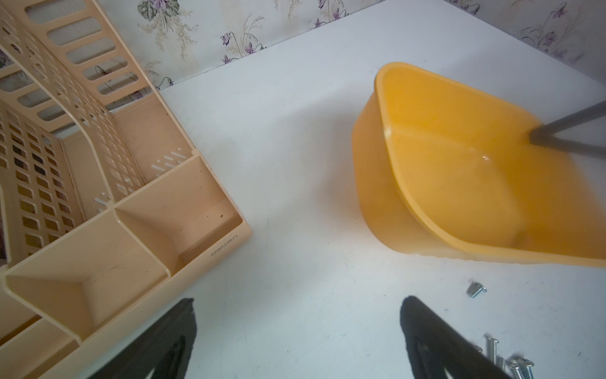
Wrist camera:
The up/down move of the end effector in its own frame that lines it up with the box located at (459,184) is 0.034 m down.
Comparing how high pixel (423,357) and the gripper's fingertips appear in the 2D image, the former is lower.
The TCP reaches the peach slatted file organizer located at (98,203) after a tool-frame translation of 0.270 m to the left, 0.059 m down and 0.181 m forward.
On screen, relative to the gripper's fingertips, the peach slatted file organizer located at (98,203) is higher.
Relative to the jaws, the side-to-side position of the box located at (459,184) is 0.207 m to the right.
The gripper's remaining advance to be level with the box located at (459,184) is 0.185 m.
